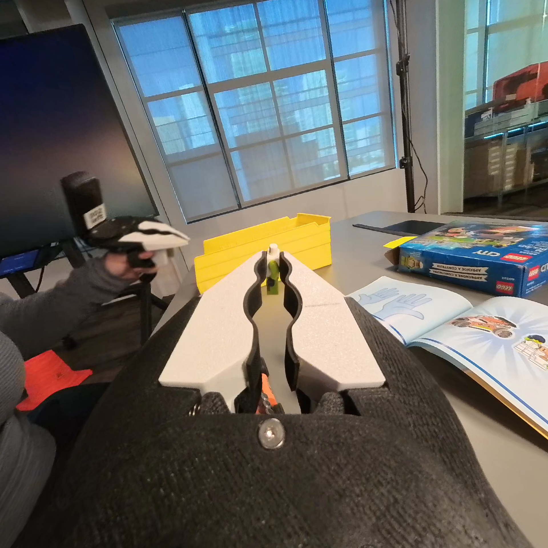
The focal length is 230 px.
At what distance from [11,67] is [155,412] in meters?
1.99

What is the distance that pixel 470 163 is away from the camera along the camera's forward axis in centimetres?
302.5

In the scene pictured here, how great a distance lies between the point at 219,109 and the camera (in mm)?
2694

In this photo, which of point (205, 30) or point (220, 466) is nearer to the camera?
point (220, 466)

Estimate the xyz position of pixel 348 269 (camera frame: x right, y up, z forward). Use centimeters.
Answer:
(14.8, 0.9, 45.8)

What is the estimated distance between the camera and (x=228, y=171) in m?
2.89

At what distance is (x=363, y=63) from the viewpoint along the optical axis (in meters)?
2.83

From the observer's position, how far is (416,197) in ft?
10.89

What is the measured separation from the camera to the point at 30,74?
45.89 inches

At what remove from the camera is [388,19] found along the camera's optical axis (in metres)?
2.69

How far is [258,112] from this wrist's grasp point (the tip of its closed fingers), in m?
3.27

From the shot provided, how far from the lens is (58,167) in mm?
1294

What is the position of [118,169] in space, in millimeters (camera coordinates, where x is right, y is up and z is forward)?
(-913, 618, 1354)

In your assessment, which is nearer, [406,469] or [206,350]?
[406,469]

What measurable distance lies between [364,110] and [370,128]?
0.23m

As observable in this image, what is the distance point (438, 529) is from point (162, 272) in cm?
308.2

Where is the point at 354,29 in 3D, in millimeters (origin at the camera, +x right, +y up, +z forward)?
(953, 2892, 2716)

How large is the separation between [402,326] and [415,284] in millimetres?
100

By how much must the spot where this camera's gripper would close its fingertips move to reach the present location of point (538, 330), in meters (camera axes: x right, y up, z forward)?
(0.207, -0.058, 0.026)

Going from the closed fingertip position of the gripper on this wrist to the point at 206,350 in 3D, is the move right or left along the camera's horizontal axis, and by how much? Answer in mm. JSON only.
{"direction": "left", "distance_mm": 21}

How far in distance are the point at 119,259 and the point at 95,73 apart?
149.9 cm

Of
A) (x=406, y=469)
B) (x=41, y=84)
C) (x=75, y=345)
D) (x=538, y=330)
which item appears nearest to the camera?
(x=406, y=469)

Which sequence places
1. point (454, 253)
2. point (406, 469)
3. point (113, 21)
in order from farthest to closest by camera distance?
point (113, 21)
point (454, 253)
point (406, 469)

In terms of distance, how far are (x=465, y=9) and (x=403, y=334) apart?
4064mm

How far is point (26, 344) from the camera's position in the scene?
0.40m

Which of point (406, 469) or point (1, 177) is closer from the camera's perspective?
point (406, 469)

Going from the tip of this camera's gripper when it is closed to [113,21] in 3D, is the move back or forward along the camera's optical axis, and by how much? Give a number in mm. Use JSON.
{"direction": "forward", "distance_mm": 2143}
